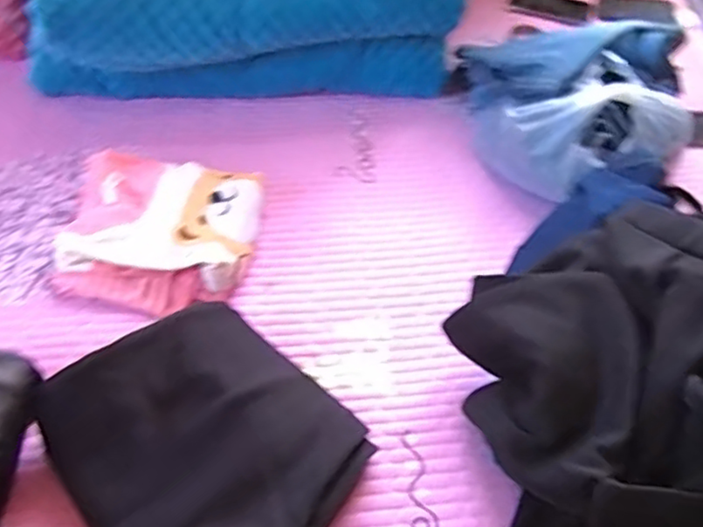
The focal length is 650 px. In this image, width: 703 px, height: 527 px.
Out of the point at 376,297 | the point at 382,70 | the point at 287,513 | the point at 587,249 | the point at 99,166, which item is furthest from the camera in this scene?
the point at 382,70

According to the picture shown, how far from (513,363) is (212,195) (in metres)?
0.423

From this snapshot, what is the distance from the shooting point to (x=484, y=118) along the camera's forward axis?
103.8cm

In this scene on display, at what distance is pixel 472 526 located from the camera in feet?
2.034

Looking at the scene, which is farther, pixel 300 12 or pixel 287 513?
pixel 300 12

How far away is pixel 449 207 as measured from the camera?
0.914 metres

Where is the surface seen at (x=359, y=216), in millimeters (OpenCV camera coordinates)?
(11, -65, 900)

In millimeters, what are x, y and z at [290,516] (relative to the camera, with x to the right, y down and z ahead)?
(-54, 226, 574)

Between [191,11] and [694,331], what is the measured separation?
2.428ft

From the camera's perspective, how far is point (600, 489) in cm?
52.5

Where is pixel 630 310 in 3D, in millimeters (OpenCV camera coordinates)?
(255, 43, 593)

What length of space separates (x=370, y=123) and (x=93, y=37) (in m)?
0.415

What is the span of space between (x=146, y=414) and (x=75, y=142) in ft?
1.807

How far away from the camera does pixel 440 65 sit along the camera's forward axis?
1.030 m

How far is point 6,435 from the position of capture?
1.847 ft

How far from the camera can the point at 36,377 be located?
604 millimetres

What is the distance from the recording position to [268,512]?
1.890 feet

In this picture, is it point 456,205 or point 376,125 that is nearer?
point 456,205

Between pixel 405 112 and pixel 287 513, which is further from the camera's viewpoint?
pixel 405 112

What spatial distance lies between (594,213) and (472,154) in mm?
299

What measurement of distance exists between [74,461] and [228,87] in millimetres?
642

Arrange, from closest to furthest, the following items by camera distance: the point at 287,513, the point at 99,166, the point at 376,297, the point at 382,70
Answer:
1. the point at 287,513
2. the point at 376,297
3. the point at 99,166
4. the point at 382,70

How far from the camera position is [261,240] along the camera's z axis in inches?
33.51
